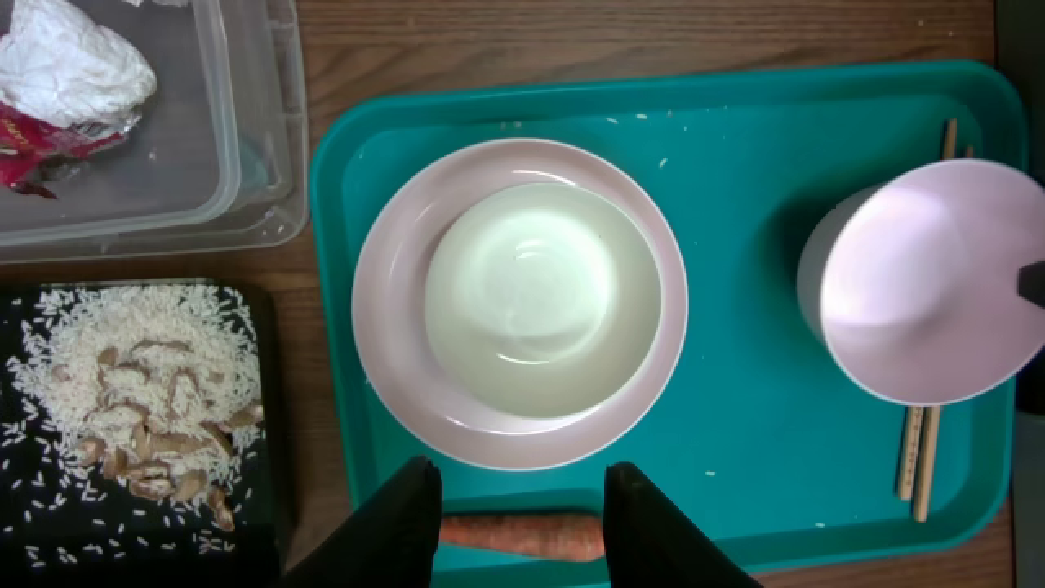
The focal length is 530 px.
Query: To drag the carrot away from the white tissue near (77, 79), should I pull it leftward in the picture?
Options: yes | no
Result: no
Query: If the image were flipped so that left becomes right, which side of the carrot would the white tissue be on, left or right?
Options: right | left
Result: right
